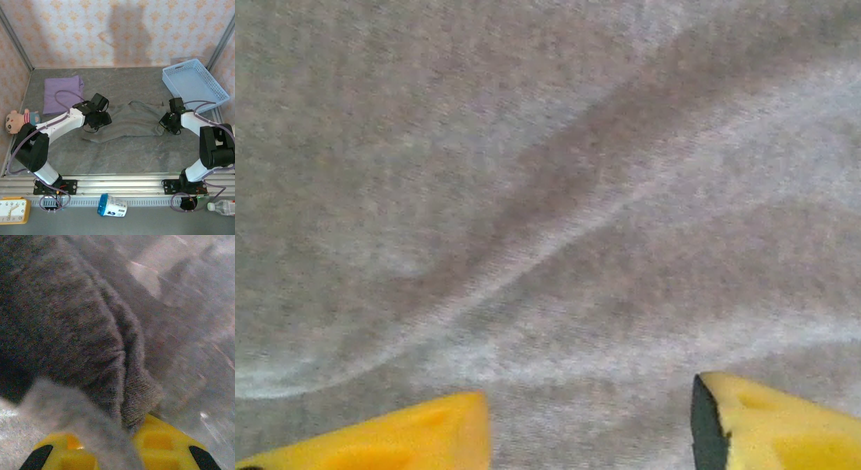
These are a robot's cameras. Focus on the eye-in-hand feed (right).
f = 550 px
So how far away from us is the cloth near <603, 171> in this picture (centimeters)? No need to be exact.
16 centimeters
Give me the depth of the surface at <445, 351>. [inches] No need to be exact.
6 inches
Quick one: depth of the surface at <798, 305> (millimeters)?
199 millimeters
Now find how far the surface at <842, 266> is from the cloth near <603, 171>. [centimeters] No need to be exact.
11 centimeters
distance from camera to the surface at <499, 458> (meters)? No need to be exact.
0.18 meters
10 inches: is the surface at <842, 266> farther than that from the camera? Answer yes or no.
No
